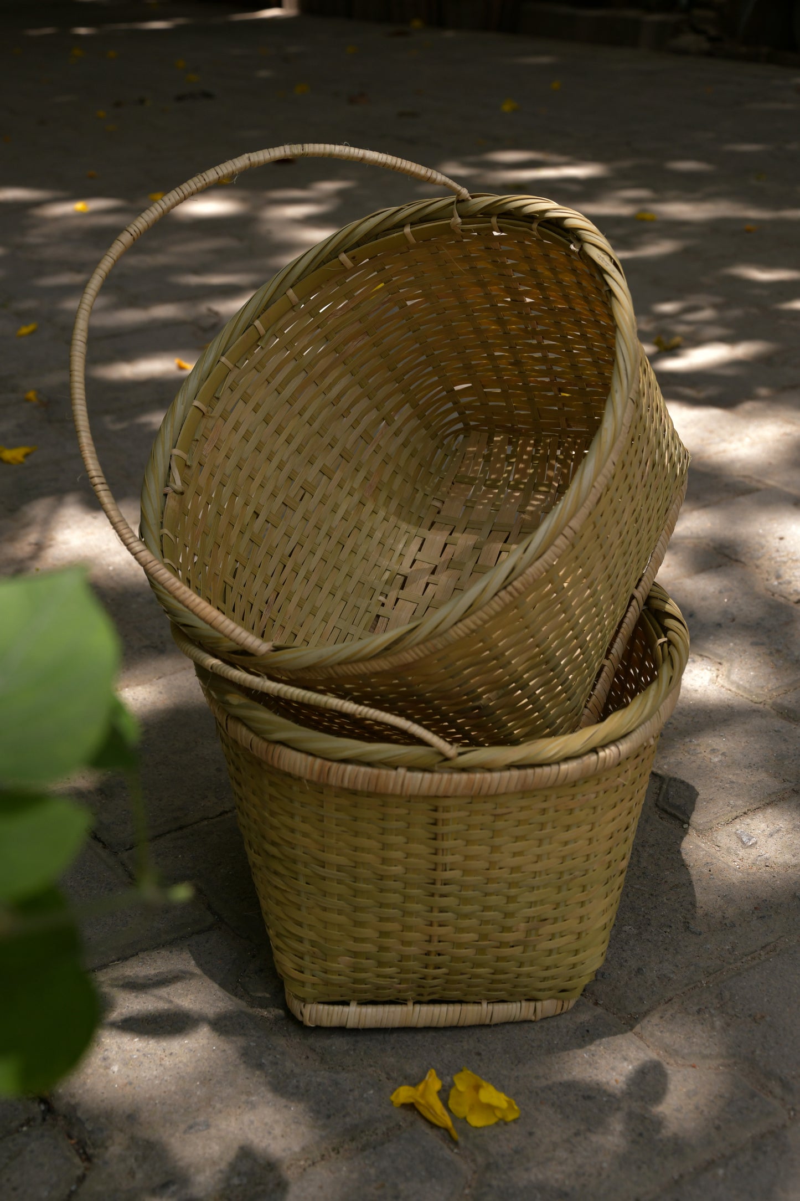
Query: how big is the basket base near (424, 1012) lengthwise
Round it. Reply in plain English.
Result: close to 15 cm
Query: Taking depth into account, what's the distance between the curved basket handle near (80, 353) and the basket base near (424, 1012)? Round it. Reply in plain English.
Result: ~41 cm
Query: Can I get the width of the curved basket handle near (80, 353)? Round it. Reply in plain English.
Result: I'd put it at 32 cm.
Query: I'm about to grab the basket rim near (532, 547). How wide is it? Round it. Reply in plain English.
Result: Close to 29 cm.
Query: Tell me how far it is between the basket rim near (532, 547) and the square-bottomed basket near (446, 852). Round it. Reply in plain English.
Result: About 17 cm, straight-line.
